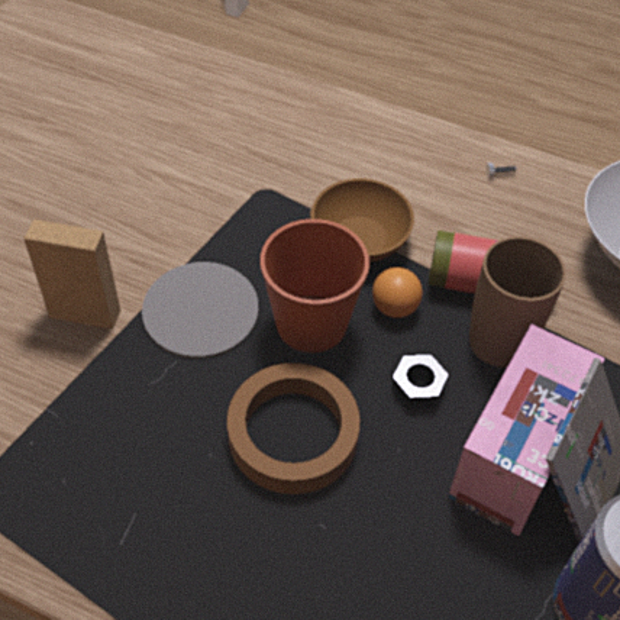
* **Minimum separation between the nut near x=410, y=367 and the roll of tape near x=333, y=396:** 40 mm
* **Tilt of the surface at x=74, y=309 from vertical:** 0 degrees
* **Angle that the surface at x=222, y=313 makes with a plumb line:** 90 degrees
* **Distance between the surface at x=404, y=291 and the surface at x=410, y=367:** 65 mm
